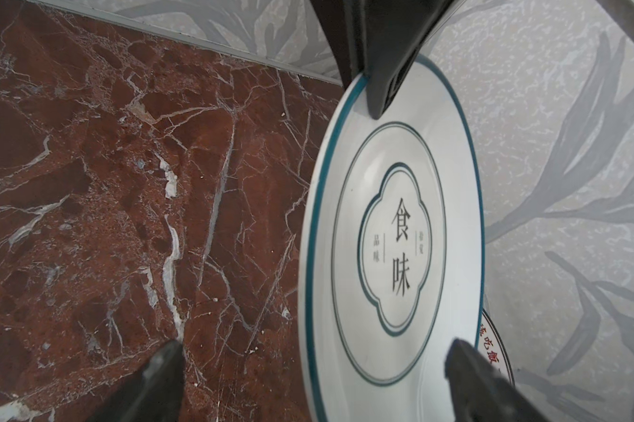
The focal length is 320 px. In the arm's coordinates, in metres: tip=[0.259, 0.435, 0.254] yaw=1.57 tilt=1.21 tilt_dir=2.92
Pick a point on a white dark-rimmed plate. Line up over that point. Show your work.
White dark-rimmed plate: pixel (391, 233)
Going straight down, the gripper lands at: (307, 354)
Offset right in the picture ~ 0.066 m
Offset up in the picture ~ 0.066 m
Picture right, in the arm's axes = (cos(yaw), sin(yaw)) = (cos(1.57), sin(1.57)) = (0.001, 1.000)
Picture up, in the arm's axes = (-sin(yaw), cos(yaw)) = (-1.000, 0.001)
Move = offset right * picture right + offset up * picture up = 0.066 * (0.001, 1.000) + 0.066 * (-1.000, 0.001) = (-0.066, 0.066) m
Target = tip + move = (0.259, 0.435) + (-0.066, 0.066) = (0.193, 0.501) m
Length of the move = sqrt((-0.066)**2 + 0.066**2) = 0.093 m
Lined up before the move (within 0.02 m)? 0.093 >= 0.02, so no
